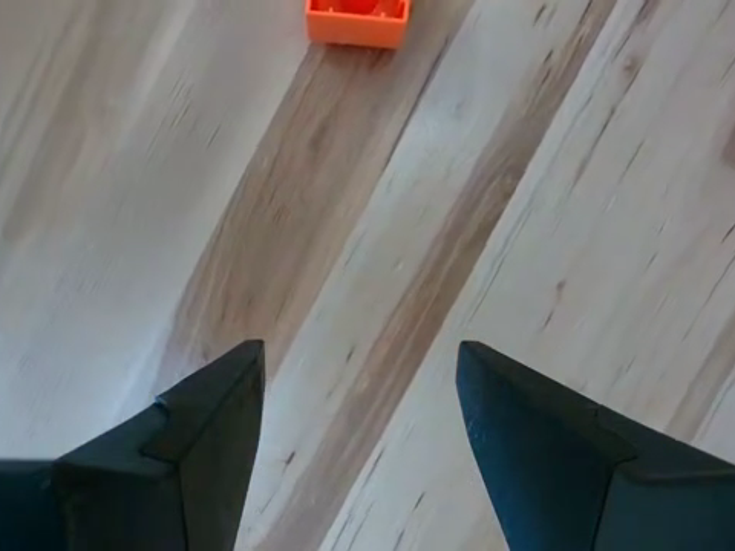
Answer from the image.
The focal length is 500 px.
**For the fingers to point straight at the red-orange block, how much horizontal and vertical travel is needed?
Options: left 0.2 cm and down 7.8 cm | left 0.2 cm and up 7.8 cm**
left 0.2 cm and up 7.8 cm

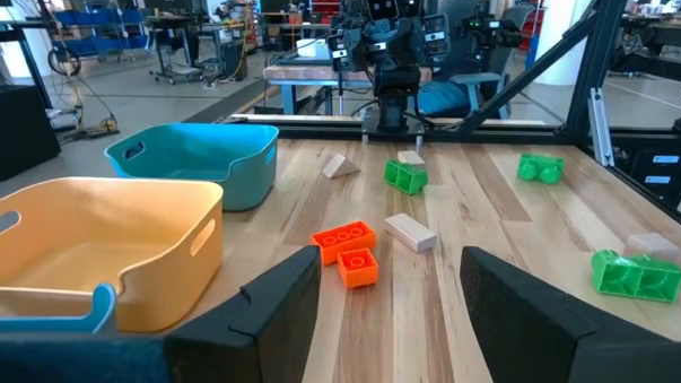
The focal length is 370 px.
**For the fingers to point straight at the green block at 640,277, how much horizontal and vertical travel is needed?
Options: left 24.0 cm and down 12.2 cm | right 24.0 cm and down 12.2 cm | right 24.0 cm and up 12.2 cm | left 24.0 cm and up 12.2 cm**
right 24.0 cm and down 12.2 cm

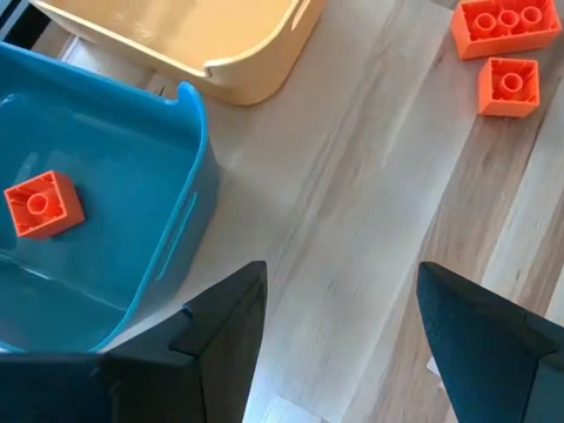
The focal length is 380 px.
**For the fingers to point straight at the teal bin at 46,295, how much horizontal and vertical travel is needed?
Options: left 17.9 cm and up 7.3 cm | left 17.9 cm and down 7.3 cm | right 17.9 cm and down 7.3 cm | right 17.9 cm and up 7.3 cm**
left 17.9 cm and down 7.3 cm

